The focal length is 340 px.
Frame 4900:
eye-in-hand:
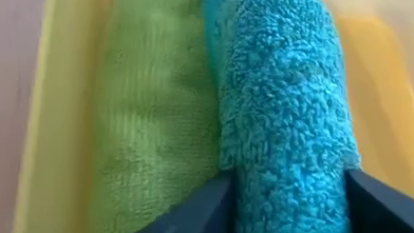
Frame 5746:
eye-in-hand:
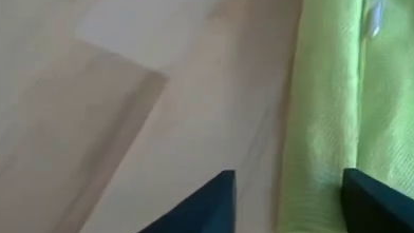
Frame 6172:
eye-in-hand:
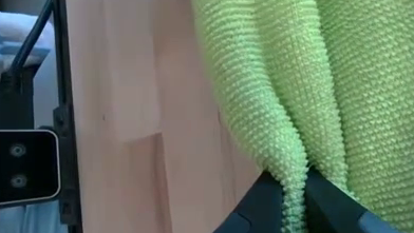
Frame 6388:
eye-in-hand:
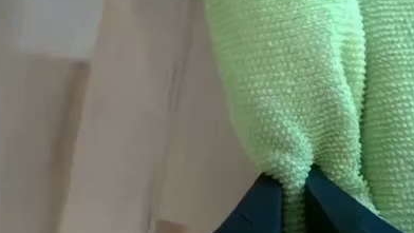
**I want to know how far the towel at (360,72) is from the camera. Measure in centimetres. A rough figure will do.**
About 9 cm.

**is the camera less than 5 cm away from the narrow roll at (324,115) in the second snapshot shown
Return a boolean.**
False

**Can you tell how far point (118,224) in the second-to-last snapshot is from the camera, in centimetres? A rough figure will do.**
Around 17 cm.

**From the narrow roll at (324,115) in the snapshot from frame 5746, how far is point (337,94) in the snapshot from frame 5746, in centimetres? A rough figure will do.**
It comes to 1 cm.

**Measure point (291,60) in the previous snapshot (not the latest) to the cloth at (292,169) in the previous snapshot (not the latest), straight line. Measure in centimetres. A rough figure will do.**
Estimated: 3 cm.

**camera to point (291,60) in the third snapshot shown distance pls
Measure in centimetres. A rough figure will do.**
Roughly 10 cm.

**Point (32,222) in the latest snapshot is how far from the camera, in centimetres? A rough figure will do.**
The depth is 13 cm.

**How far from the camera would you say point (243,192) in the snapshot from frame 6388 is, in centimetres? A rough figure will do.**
Looks like 10 cm.

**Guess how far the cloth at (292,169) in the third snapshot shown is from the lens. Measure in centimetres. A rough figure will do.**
Roughly 9 cm.

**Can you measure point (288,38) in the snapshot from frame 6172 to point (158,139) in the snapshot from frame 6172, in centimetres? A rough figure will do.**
Estimated: 7 cm.

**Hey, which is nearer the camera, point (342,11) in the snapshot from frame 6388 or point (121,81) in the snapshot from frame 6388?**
Point (342,11) in the snapshot from frame 6388 is nearer.

